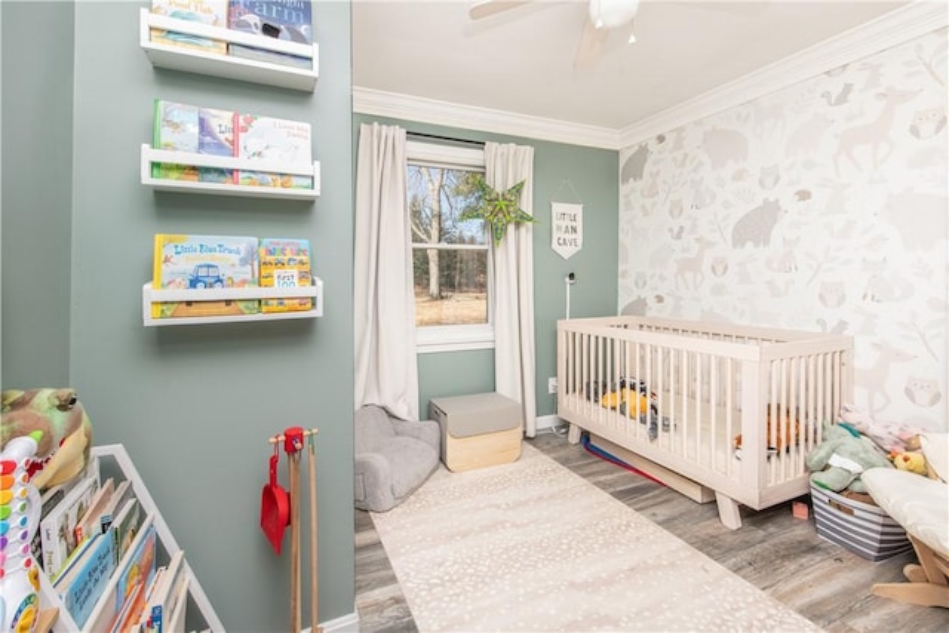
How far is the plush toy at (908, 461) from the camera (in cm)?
177.2
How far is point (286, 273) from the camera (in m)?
1.169
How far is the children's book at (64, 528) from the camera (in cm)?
78.7
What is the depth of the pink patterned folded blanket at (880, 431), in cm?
193.8
